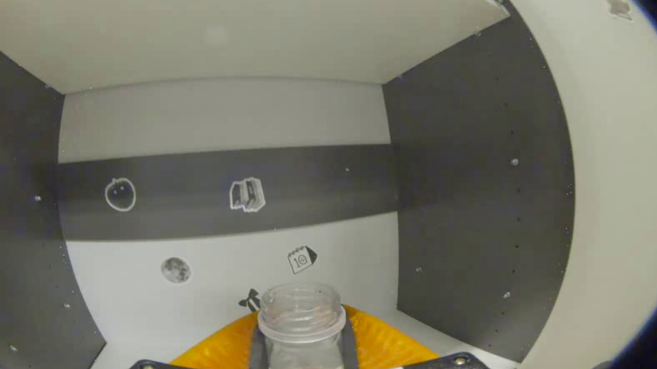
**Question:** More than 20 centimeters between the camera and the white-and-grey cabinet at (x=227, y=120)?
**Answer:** yep

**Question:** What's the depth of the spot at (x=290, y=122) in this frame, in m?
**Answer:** 0.347 meters

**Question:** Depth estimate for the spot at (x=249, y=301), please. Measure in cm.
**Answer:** 31.7 centimeters

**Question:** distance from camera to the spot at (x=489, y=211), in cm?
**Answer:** 26.1 centimeters

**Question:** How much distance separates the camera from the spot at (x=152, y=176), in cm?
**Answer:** 27.2 centimeters

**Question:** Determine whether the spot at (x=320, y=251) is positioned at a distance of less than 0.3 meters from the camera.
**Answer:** nope

